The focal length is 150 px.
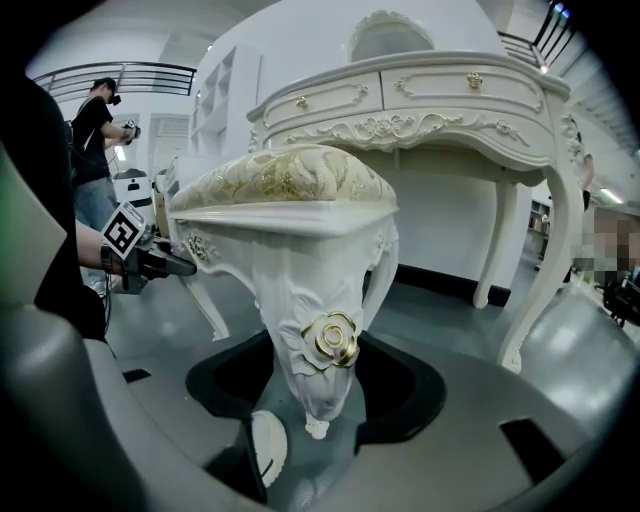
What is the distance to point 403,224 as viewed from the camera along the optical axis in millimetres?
379

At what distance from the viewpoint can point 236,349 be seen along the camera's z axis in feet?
0.199

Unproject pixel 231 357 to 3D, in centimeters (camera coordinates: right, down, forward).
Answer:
(-3.9, 4.5, 5.4)

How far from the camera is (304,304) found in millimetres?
71

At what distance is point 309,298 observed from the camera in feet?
0.235

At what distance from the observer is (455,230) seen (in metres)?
0.308

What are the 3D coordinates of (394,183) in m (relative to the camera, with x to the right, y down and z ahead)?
(0.193, -0.190, 0.349)

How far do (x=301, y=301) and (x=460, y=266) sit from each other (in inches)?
18.77

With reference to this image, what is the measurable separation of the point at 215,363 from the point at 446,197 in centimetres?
46.5

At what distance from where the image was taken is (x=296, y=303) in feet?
0.235

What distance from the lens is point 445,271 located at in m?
0.357

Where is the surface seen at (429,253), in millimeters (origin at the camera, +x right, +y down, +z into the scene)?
(306, -8, 370)

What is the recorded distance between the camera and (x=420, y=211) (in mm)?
341

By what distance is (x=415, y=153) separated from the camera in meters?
0.293
